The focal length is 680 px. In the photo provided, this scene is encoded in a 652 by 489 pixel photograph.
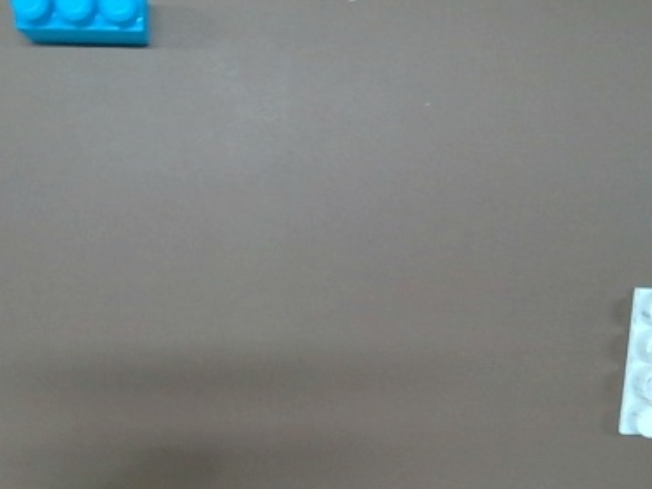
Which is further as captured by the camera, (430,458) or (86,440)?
(430,458)

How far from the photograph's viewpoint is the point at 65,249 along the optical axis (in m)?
0.536

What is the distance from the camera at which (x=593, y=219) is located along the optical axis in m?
0.597

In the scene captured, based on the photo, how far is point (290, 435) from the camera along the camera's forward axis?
570 millimetres

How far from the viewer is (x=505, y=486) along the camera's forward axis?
1.965 ft

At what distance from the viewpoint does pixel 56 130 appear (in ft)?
1.741

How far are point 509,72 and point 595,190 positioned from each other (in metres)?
0.121

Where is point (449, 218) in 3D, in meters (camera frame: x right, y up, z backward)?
(0.100, 0.020, -0.579)

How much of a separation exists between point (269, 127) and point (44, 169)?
0.184 m

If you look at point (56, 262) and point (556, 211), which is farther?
point (556, 211)

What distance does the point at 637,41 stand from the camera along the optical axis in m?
0.593

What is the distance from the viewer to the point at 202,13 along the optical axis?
21.40 inches

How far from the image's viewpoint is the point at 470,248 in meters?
0.583

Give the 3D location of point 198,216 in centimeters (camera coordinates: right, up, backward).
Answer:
(-10.4, 2.3, -55.0)

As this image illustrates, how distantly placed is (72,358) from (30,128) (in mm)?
189

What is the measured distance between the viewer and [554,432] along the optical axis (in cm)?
60.3

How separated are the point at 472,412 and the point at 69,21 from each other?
449 mm

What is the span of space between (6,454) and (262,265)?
0.272 meters

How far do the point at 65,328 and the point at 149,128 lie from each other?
0.583ft

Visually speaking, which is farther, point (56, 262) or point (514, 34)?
point (514, 34)

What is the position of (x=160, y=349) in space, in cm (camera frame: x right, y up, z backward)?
(-13.8, -8.7, -55.1)
